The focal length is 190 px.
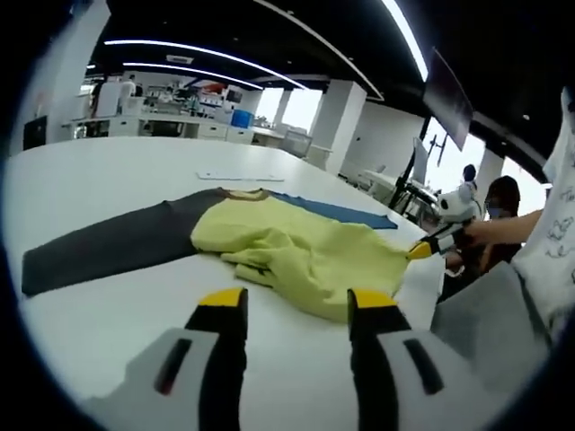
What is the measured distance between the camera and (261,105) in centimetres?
609.0

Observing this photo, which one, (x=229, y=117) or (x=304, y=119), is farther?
(x=304, y=119)

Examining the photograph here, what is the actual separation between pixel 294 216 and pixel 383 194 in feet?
7.392

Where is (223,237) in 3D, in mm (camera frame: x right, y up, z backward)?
(-105, -40, -260)

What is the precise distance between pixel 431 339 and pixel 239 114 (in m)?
3.010

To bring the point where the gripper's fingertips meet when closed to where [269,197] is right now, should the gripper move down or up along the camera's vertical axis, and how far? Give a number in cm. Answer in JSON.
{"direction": "up", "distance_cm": 8.1}

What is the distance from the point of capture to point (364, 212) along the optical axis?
61.9 centimetres

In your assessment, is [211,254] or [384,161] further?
[384,161]

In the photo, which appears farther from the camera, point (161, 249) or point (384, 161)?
point (384, 161)

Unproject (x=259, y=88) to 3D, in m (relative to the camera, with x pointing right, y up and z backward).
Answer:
(-1.315, 4.431, -5.775)

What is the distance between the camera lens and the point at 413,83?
2.690 metres

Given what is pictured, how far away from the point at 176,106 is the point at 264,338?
374.8 centimetres

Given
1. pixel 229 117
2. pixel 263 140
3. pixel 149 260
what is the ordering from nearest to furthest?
pixel 149 260
pixel 229 117
pixel 263 140

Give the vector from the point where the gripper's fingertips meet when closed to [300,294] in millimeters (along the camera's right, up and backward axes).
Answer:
(9, -49, -82)

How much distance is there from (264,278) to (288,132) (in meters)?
2.940

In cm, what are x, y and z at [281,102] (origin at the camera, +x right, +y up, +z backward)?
(-46.5, 364.9, -569.1)

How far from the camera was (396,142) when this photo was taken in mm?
4292

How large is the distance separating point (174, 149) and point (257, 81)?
6.732m

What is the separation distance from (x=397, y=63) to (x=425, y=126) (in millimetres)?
2847

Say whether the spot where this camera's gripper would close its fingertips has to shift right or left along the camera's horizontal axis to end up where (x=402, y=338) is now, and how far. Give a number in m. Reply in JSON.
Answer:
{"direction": "right", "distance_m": 0.045}

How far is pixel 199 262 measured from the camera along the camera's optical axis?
0.713 ft

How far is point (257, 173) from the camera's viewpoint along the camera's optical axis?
630mm

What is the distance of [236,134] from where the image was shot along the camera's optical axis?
2339 mm

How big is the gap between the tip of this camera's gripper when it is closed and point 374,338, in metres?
0.074

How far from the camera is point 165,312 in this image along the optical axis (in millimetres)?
137

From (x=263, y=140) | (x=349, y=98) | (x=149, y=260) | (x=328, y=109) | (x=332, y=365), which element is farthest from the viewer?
(x=328, y=109)

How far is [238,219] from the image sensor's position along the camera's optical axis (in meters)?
0.333
